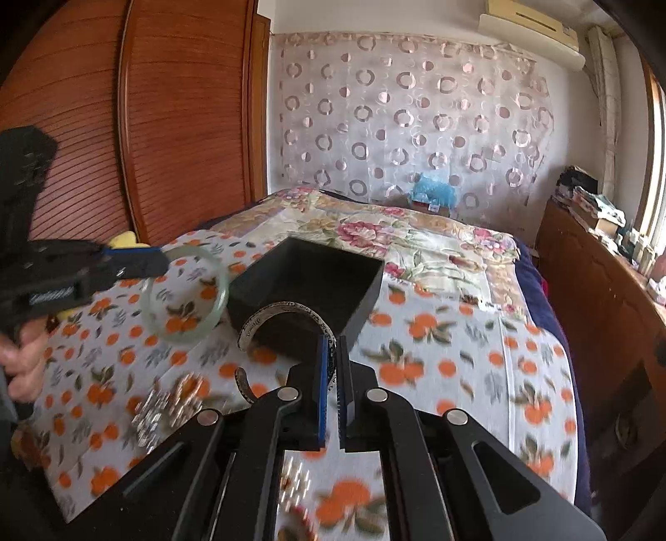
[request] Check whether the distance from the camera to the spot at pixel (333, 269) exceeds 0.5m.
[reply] No.
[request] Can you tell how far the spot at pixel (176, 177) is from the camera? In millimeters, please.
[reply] 865mm.
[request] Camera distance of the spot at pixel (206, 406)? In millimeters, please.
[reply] 189mm.
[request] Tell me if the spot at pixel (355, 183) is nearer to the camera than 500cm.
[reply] Yes.
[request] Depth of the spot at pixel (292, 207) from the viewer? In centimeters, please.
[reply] 130.3cm.
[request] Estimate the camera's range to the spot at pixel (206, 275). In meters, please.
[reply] 0.348m.
